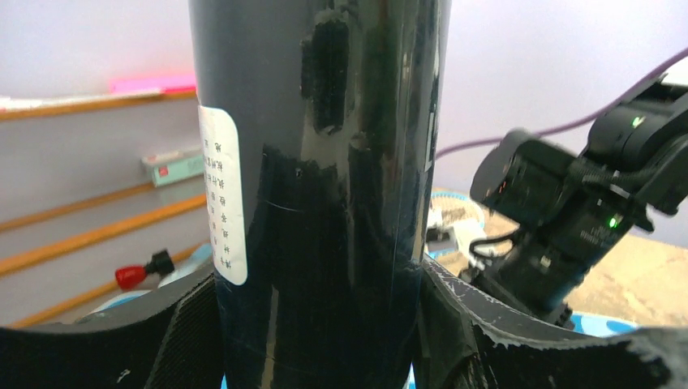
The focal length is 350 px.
Estimate the camera's range to point 92,258.
50 cm
Which of the two, point 552,97 or point 299,167, is further from the camera?
point 552,97
the depth at point 320,268?
8 cm
How distant is point 320,268 from point 132,176?
56 cm
Does the camera see point 472,69 at a greater distance than point 132,176? Answer yes or no.
yes
